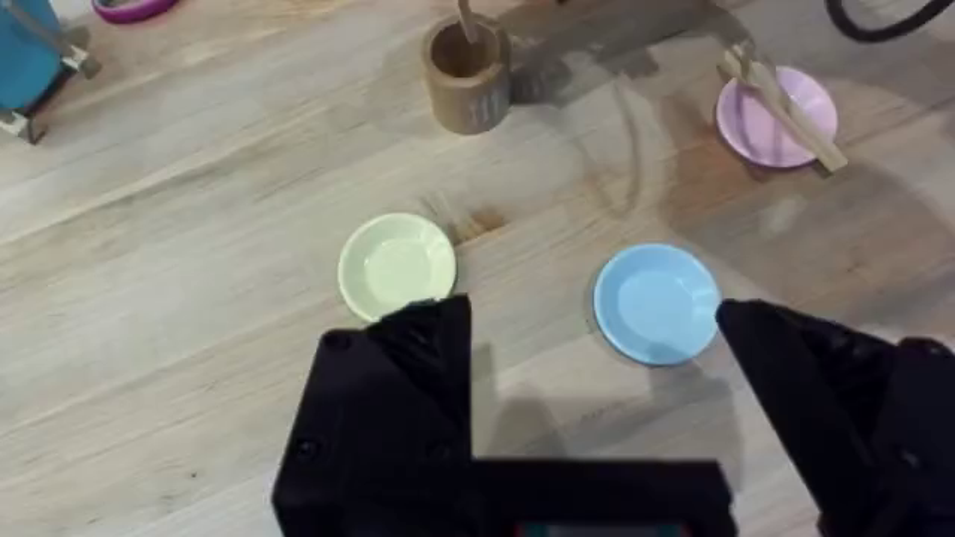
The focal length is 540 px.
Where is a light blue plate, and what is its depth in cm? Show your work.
Location: (654, 305)
Endpoints: (647, 364), (663, 243)
Apparent size = √((663 − 647)² + (364 − 243)²) = 122 px
Real size ≈ 8.0 cm
Distance from the camera = focal length × real size / apparent size = 540 × 8.0 / 122 = 35.4 cm
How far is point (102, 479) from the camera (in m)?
0.35
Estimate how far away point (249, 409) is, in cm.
35.5
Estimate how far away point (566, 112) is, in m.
0.40
